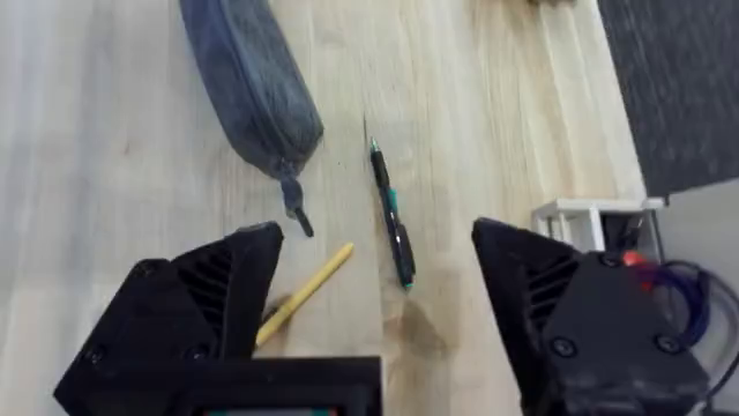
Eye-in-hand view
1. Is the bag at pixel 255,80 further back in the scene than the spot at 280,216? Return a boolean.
False
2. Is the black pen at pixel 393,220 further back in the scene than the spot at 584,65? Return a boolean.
False
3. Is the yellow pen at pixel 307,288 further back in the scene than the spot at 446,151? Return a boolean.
False
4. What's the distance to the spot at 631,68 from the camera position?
Approx. 173.4 cm
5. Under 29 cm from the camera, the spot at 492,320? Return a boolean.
False
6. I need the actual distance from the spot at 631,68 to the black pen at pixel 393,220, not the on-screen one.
Approx. 179.0 cm
